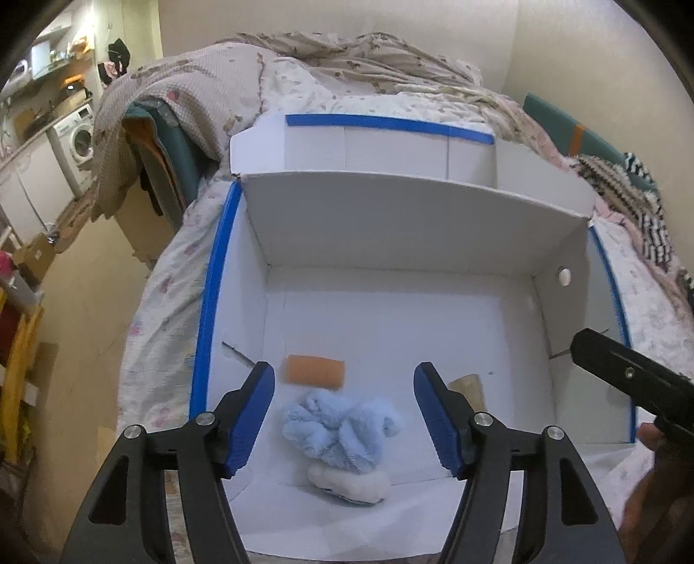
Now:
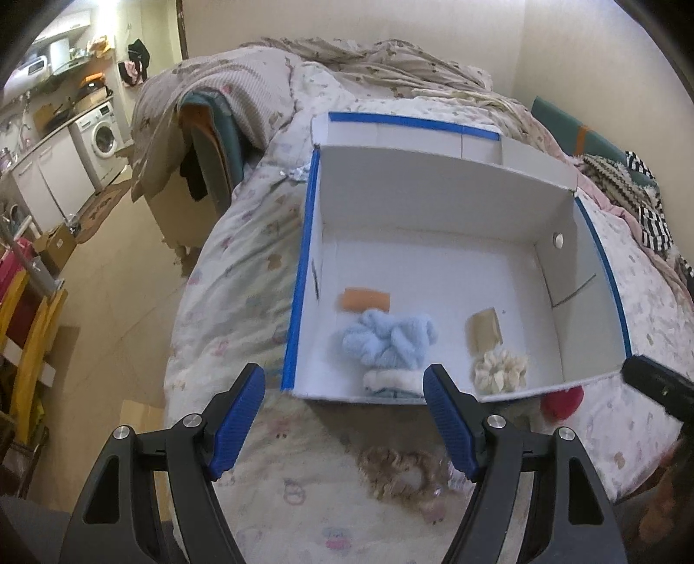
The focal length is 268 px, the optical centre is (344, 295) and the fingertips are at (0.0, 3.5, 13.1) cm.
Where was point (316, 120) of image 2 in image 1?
[240, 139]
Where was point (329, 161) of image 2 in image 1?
[258, 192]
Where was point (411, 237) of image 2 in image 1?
[378, 278]
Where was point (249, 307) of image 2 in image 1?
[187, 369]
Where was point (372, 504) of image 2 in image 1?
out of view
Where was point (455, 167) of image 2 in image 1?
[434, 192]
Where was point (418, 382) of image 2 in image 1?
[369, 491]
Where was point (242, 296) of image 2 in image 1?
[180, 355]
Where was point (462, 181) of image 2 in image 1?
[444, 212]
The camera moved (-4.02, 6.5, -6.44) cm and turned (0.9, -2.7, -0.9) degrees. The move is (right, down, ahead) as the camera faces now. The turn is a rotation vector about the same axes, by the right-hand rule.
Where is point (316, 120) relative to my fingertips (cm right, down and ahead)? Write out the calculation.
Same point in image 1: (240, 139)
Lens distortion: too large to triangulate
Depth ~ 24.1 cm
Right of the camera ~ -2.9 cm
Down from the camera ~ -18.6 cm
Offset = (right, down, depth) - fingertips = (-2.9, -18.6, 24.1) - (0.0, 3.5, 13.1) = (-2.9, -22.1, 11.0) cm
Would the fingertips close on that exact spot? no
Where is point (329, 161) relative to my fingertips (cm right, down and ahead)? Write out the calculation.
Same point in image 1: (258, 192)
Lens distortion: too large to triangulate
Depth ~ 25.2 cm
Right of the camera ~ -1.5 cm
Down from the camera ~ -13.8 cm
Offset = (right, down, depth) - fingertips = (-1.5, -13.8, 25.2) - (0.0, 3.5, 13.1) = (-1.5, -17.3, 12.1) cm
Would the fingertips close on that exact spot? no
